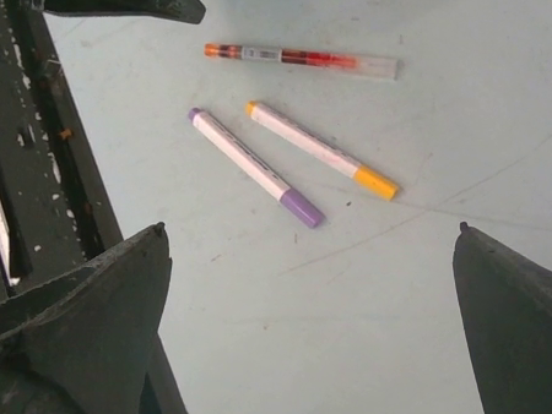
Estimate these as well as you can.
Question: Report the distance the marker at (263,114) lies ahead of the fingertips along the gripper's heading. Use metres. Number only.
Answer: 0.191

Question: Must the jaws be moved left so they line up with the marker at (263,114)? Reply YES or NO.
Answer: YES.

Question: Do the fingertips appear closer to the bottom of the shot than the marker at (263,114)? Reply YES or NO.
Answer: YES.

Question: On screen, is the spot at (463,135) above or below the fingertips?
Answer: Above.

